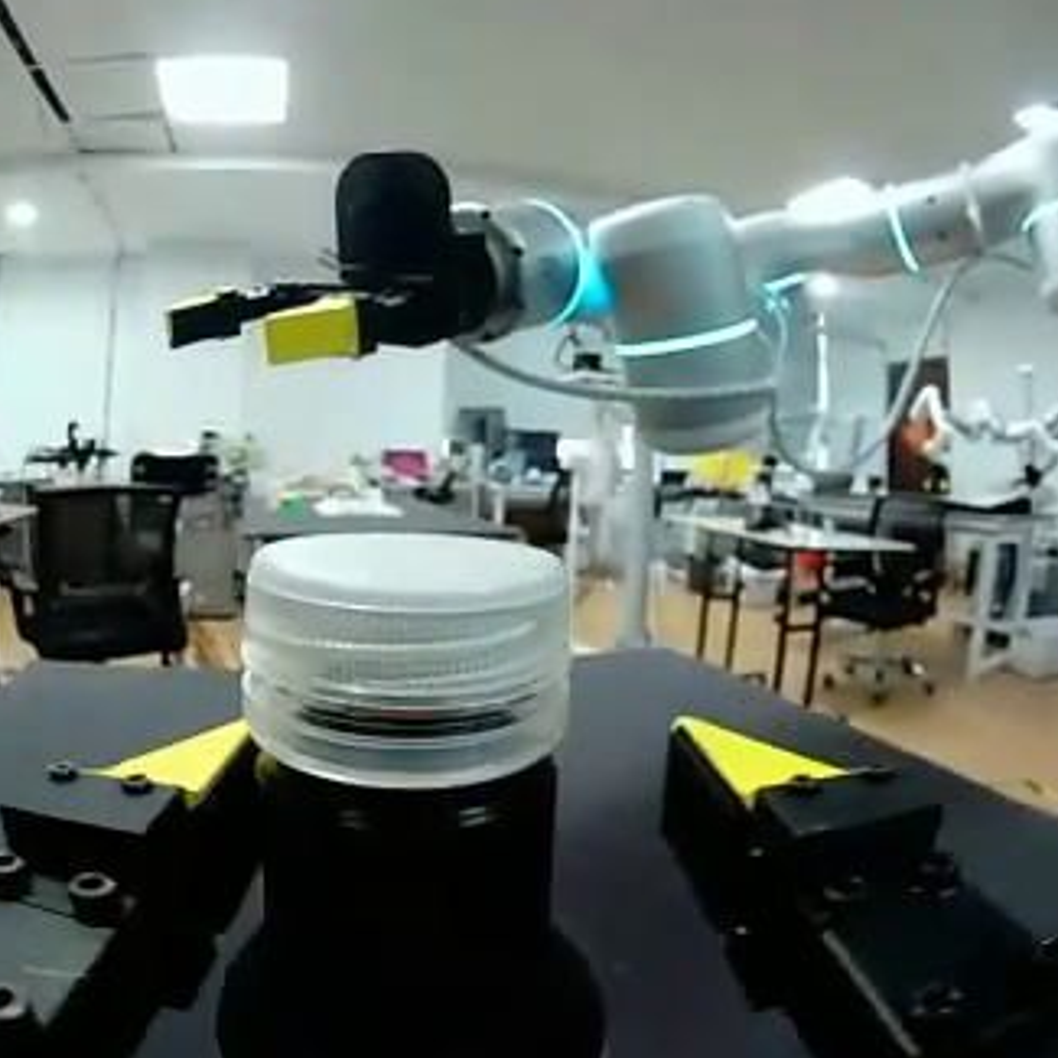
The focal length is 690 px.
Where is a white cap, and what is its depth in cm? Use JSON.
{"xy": [408, 659], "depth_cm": 7.3}
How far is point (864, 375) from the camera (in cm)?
482.7
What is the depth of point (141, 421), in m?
4.195
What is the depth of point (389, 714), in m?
0.072
